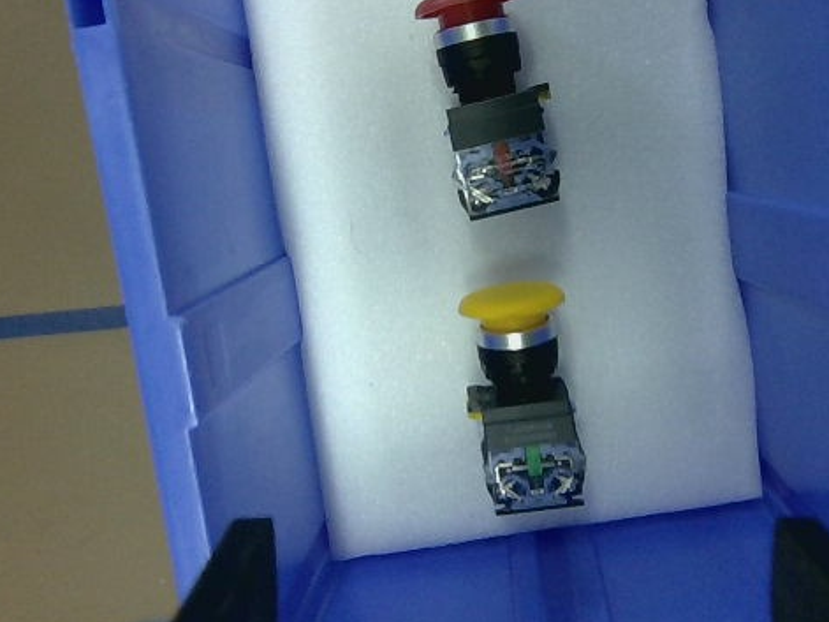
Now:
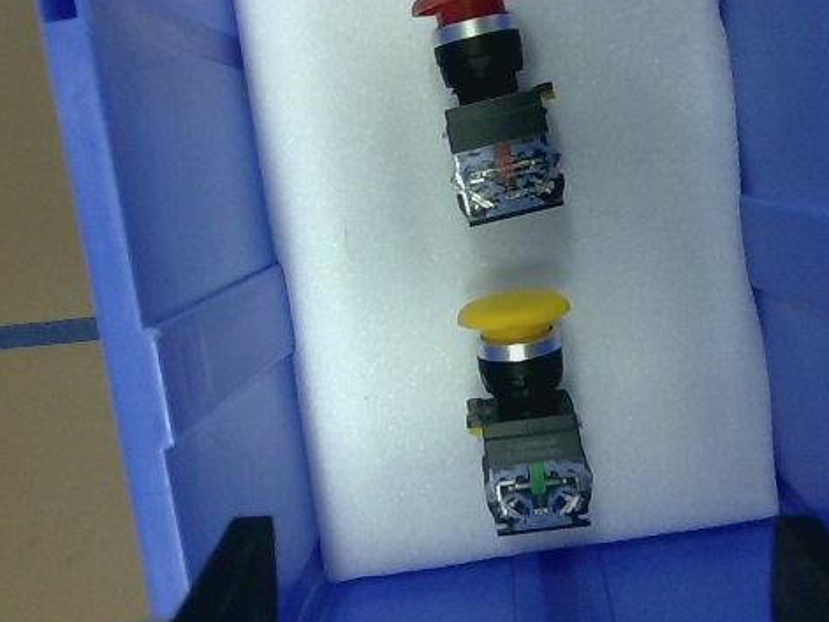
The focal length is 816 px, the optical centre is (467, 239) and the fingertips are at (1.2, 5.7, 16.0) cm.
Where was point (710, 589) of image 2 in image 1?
[698, 568]
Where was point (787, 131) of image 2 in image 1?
[770, 132]
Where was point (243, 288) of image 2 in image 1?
[256, 278]
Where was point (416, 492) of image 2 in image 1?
[418, 474]
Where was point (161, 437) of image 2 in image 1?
[185, 419]
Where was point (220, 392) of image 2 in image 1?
[237, 377]
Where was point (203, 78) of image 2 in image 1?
[217, 78]
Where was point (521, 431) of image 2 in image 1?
[519, 416]
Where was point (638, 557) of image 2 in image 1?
[629, 536]
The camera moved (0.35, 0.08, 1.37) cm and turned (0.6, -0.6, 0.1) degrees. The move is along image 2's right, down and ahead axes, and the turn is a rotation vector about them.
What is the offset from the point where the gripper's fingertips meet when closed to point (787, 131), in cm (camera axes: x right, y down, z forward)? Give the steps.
Match in image 1: (770, 132)
Lens distortion: small
Corrected for the turn = (770, 132) rotated by (-0.6, 0.6, -0.1) degrees = (779, 140)
Shift in y = 140 − 131 = 9 px, too small to triangulate
Depth ≈ 24.5 cm
Right of the camera = (x − centre x) × depth ÷ focal length = (787 − 467) × 24.5 ÷ 816 = 9.6 cm
Down from the camera = (y − centre y) × depth ÷ focal length = (131 − 239) × 24.5 ÷ 816 = -3.2 cm
Offset = (right, down, depth) − fingertips = (9.6, -3.2, 24.5) − (1.2, 5.7, 16.0) = (8.4, -8.9, 8.5) cm
Is that point where the fingertips would close? no
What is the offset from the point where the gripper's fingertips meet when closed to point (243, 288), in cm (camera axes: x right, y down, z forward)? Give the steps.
Match in image 1: (256, 278)
Lens distortion: small
Corrected for the turn = (256, 278) rotated by (-0.6, 0.6, -0.1) degrees = (265, 287)
Shift in x = 265 − 243 = 22 px
Pixels from centre = 265 − 467 = -202 px
Depth = (focal length × move right − pixels from centre × move ahead) ÷ shift = (816 × 0.35 − (-202) × 1.37) ÷ 22 = (285.6 − (-276.74)) ÷ 22 = 562.34 ÷ 22 = 25.6 cm
Right of the camera = (x − centre x) × depth ÷ focal length = (243 − 467) × 25.6 ÷ 816 = -7.0 cm
Down from the camera = (y − centre y) × depth ÷ focal length = (288 − 239) × 25.6 ÷ 816 = 1.5 cm
Offset = (right, down, depth) − fingertips = (-7.0, 1.5, 25.6) − (1.2, 5.7, 16.0) = (-8.2, -4.2, 9.6) cm
Is that point where the fingertips would close? no
